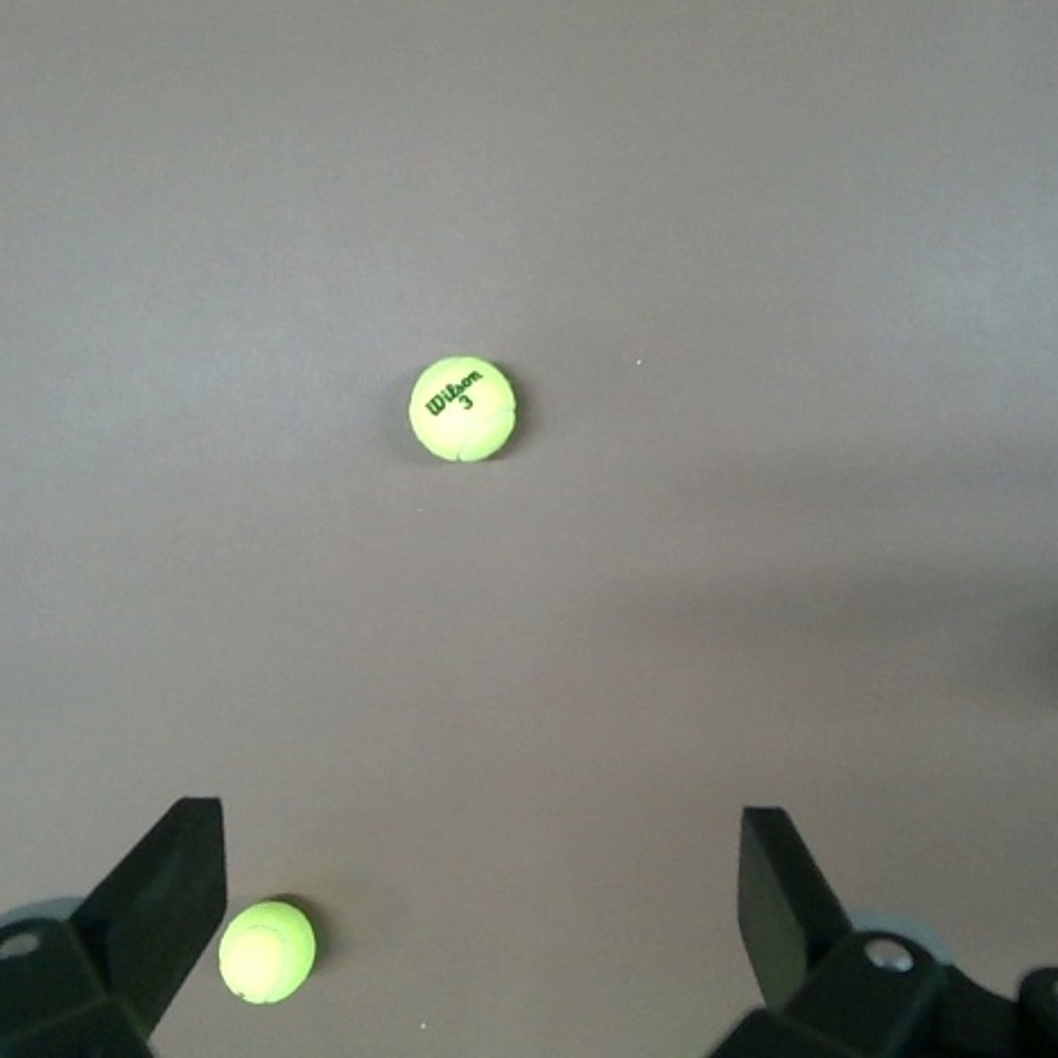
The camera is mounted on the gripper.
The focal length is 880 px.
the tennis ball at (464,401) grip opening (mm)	67
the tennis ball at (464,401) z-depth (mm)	551
